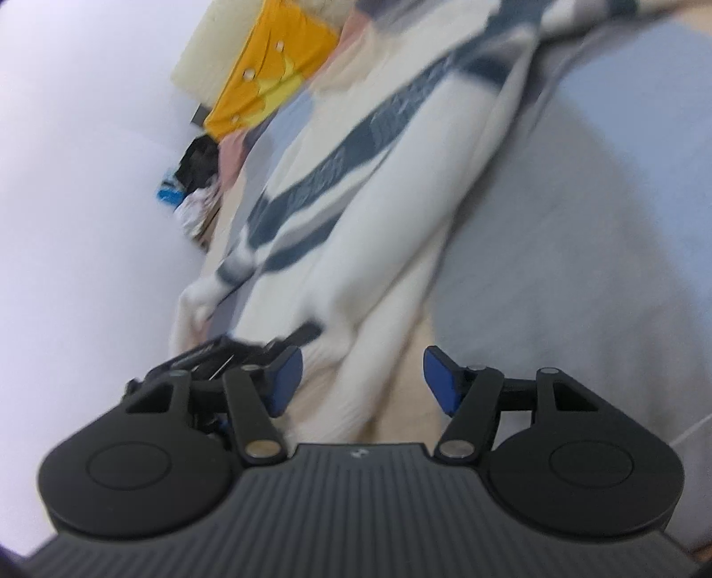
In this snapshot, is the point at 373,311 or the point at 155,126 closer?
the point at 373,311

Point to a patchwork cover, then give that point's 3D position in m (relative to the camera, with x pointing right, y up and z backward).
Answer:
(579, 222), at (0.125, 0.030, -0.160)

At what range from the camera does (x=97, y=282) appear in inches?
42.34

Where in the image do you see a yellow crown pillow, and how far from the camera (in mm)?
[272,67], 909 mm

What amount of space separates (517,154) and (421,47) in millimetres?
270

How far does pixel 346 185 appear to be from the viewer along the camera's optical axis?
1.218 feet

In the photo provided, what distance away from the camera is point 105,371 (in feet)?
3.225

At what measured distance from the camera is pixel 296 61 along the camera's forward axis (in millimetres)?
871

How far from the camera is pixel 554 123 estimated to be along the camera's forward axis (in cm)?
19.3

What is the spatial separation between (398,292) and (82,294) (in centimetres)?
142.2

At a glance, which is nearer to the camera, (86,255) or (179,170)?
(86,255)

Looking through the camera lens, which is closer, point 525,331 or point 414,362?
point 525,331

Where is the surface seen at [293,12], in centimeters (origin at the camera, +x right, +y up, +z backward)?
(-22.0, 83.8, -79.4)

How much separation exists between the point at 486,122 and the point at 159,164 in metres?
1.751

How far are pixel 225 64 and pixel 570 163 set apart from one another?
4.248 ft

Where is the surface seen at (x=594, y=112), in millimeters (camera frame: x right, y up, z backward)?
(163, 114, -169)

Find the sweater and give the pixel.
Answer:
[356,249]

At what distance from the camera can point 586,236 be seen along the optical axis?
0.505ft

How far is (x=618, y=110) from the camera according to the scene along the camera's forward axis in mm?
153

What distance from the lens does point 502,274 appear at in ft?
0.625
